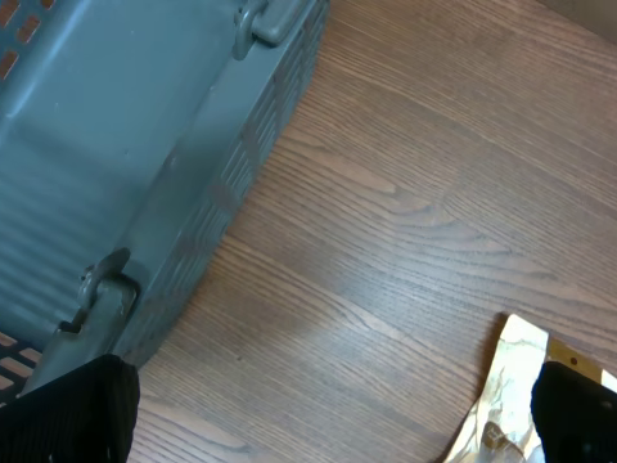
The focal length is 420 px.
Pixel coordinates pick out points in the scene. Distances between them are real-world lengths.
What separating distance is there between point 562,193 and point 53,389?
46.2 centimetres

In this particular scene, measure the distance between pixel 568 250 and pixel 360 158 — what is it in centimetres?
23.2

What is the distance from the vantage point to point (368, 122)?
16.58 inches

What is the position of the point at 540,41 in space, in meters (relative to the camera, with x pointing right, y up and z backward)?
(0.248, 0.203, -0.431)

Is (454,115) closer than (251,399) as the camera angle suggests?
No

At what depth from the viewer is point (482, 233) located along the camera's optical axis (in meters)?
0.411

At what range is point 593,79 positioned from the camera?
42.7 centimetres

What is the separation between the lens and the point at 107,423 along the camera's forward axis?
0.090 m

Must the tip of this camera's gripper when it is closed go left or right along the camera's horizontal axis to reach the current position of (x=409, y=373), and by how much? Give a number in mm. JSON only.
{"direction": "right", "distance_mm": 93}

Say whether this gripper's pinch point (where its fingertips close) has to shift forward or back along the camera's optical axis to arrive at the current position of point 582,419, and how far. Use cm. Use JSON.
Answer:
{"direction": "back", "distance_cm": 2.0}

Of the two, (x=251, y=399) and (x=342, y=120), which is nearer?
(x=251, y=399)

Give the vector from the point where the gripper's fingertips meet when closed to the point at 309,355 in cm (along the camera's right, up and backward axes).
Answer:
(-0.3, -8.5, -30.5)

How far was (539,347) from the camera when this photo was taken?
378 millimetres

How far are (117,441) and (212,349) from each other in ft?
1.036

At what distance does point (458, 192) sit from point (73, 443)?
395 millimetres

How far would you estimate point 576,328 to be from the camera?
40.2 centimetres

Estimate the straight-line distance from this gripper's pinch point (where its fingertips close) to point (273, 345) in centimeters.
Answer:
31.7

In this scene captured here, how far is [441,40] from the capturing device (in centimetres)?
43.0

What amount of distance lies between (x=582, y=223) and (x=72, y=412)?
1.537 feet

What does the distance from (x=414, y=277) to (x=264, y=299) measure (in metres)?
0.148

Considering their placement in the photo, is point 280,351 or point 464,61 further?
point 464,61

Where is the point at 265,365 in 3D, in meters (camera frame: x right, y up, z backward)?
(-0.040, -0.128, -0.399)

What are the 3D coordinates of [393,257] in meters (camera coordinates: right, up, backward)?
(0.085, -0.026, -0.408)

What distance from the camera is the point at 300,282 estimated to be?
406 mm

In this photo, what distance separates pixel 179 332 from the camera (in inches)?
15.79
